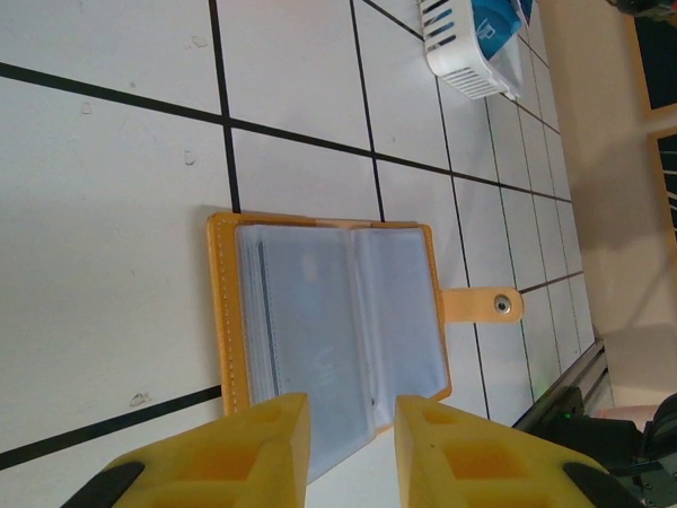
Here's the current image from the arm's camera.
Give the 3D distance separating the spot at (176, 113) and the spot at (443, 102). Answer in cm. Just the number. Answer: 23.5
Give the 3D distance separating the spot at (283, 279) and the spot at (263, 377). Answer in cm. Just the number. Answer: 3.7
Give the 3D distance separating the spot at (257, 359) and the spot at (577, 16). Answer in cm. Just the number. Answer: 75.1
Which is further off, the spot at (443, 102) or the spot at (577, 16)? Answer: spot at (577, 16)
